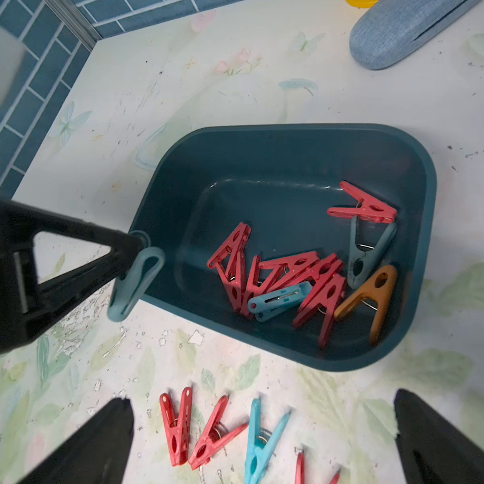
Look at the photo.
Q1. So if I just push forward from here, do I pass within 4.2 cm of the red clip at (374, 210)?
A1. no

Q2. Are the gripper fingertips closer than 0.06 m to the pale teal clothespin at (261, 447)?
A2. no

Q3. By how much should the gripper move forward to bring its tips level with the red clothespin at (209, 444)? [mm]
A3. 71

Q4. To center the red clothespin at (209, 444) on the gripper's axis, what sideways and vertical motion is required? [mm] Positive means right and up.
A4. -38, -145

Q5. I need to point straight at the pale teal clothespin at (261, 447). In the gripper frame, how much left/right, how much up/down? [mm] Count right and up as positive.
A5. 3, -133

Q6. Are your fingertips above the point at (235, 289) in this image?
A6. no

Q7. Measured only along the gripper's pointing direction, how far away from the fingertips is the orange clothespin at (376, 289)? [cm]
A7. 11

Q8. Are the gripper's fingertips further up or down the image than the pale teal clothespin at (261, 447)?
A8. up

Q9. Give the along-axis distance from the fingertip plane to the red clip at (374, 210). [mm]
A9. 167

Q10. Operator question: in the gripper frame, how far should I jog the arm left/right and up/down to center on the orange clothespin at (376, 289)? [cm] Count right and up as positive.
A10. 9, -3

